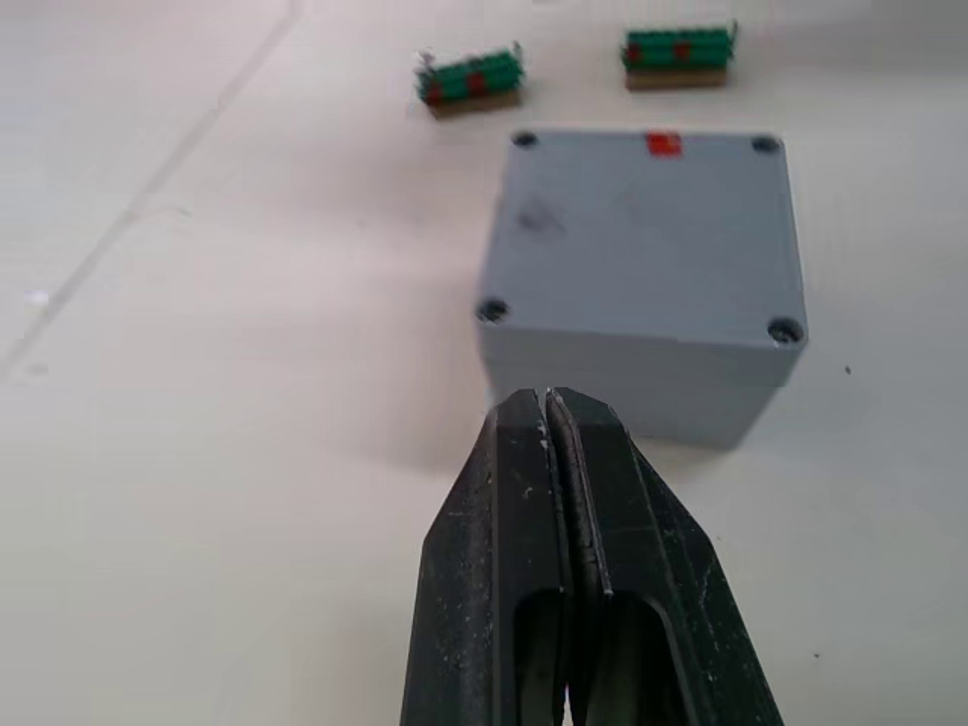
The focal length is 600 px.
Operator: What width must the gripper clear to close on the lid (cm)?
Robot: ~7.1 cm.
